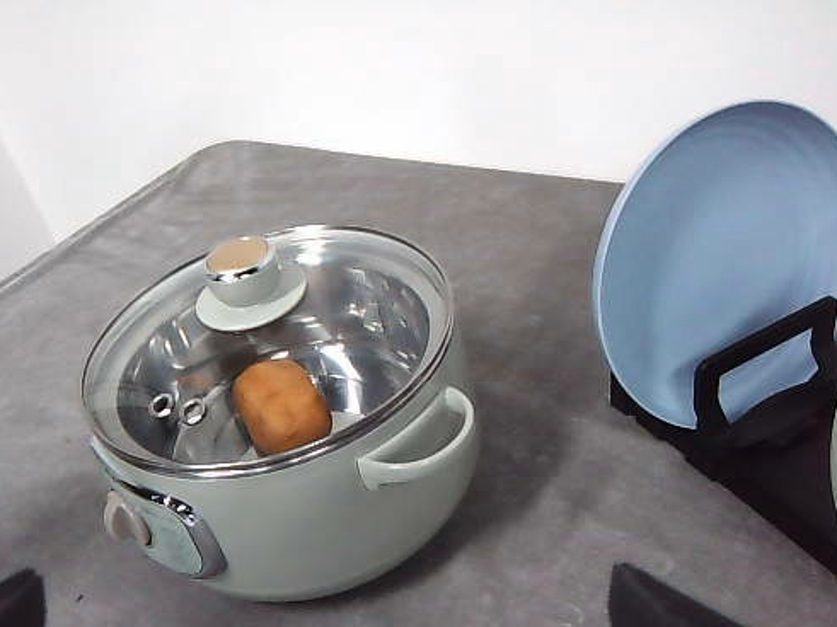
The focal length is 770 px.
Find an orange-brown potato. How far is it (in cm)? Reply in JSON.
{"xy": [283, 409], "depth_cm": 49.3}
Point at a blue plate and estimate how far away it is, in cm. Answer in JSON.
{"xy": [730, 230], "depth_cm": 48.9}
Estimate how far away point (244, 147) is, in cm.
108.3
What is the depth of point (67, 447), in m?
0.673
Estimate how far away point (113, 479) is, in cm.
45.8
